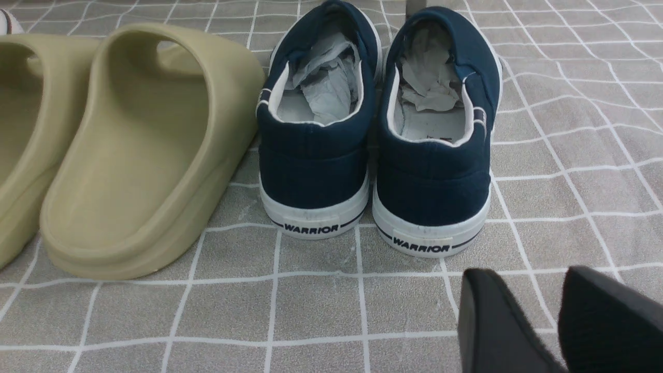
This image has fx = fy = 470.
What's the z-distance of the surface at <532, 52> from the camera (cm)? About 44.6cm
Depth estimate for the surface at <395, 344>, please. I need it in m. About 0.231m
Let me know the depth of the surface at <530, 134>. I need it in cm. About 35.1cm
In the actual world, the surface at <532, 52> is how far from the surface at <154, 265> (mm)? About 381mm
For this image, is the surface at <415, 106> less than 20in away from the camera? Yes
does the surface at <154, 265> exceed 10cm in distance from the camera Yes
